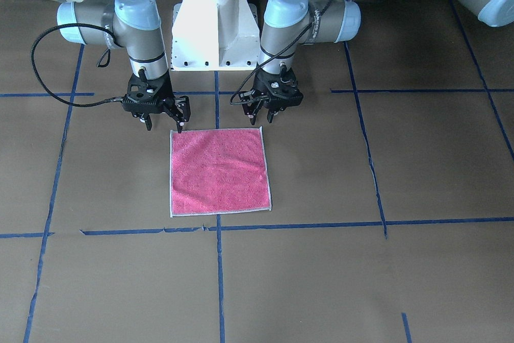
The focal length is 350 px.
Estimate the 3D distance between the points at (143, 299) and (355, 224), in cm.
52.0
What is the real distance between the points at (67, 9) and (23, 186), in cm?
43.5
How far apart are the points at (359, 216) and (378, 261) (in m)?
0.12
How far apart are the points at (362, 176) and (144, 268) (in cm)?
58.2
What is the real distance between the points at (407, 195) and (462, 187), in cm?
15.8
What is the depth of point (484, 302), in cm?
78.8
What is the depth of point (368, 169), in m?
0.92
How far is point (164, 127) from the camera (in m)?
0.94
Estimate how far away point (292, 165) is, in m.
0.92
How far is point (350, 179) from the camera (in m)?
0.90
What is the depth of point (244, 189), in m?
0.87
